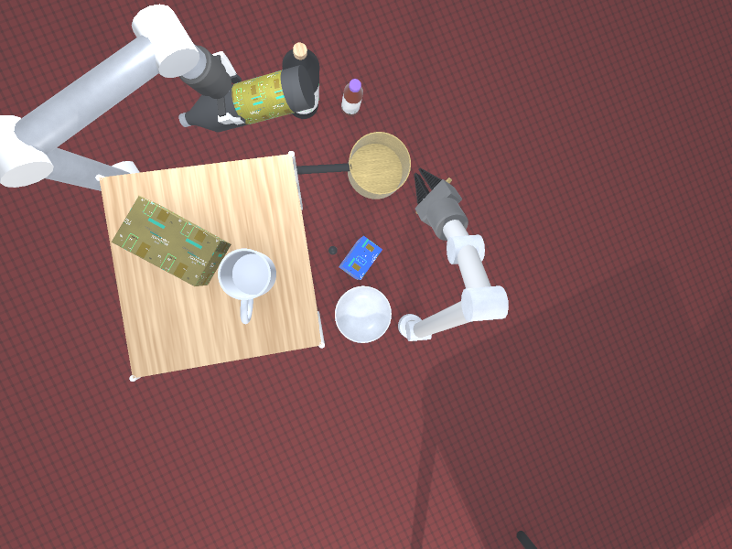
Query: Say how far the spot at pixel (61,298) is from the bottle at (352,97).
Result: Around 1.0 meters, point to point.
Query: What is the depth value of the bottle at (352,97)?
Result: Its depth is about 1.2 meters.
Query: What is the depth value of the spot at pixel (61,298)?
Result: 1.2 meters from the camera.
